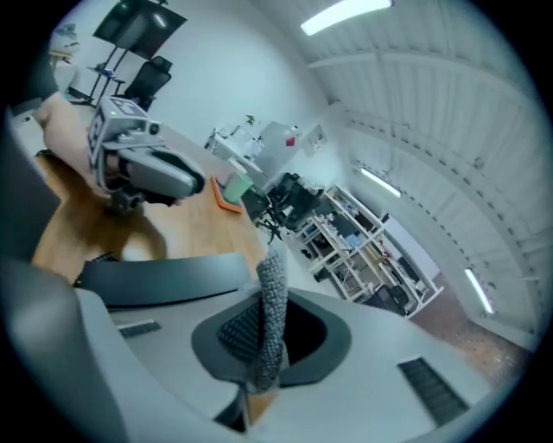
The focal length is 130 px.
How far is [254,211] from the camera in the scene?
2122mm

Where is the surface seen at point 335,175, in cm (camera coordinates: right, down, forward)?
(177.4, -134.9, 354.3)

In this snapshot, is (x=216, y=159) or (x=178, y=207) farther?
(x=216, y=159)

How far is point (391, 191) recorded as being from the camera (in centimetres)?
240.2

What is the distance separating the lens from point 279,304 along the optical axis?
0.083 m

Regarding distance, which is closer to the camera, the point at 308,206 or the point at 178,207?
the point at 178,207

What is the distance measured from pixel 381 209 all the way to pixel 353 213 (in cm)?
92.2

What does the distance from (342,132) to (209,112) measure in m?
2.957

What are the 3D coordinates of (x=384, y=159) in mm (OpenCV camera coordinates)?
(2440, -1378, 2275)

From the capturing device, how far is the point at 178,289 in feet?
0.313

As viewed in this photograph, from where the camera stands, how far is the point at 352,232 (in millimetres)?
2701

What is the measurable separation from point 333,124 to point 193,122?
2.852 meters

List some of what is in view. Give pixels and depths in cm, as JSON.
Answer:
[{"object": "cloth", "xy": [274, 311], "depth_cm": 8.1}]

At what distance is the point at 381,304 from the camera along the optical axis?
1199mm

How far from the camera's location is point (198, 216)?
0.941 feet

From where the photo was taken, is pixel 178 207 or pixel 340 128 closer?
pixel 178 207

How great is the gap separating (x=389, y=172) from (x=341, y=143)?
1393 millimetres

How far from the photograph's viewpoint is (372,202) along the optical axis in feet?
11.606
